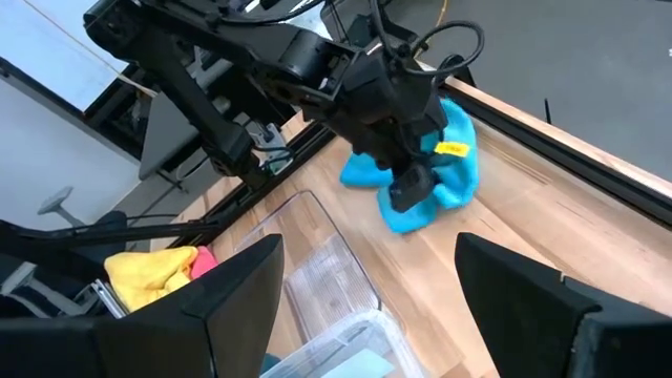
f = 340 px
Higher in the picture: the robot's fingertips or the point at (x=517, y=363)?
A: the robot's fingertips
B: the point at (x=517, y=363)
A
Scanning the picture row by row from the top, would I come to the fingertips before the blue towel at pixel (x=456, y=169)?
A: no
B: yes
A
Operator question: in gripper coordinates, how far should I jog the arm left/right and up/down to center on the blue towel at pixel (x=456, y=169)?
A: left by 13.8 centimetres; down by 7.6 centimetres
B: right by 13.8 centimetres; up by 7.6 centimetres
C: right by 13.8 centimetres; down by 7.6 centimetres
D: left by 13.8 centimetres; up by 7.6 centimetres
C
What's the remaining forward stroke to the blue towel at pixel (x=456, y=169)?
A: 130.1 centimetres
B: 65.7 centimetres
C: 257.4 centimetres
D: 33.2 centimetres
D
